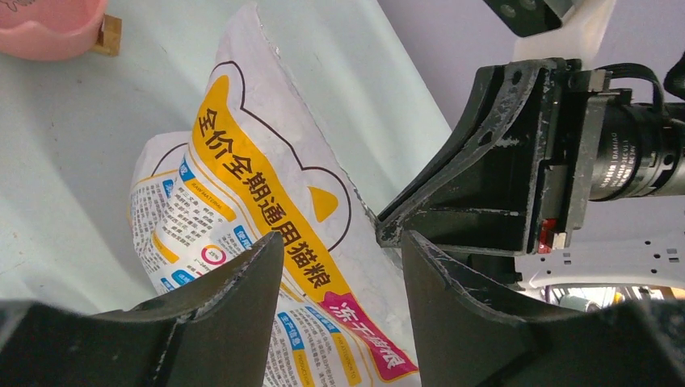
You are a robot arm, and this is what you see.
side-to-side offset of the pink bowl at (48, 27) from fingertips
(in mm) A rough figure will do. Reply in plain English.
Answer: 270 millimeters to the left, more or less.
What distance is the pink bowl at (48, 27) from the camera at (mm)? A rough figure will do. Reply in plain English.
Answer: Approximately 317 millimeters.
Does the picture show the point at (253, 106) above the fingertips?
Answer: Yes.
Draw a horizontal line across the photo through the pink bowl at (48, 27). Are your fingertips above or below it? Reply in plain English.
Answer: In the photo, the fingertips are below the pink bowl at (48, 27).
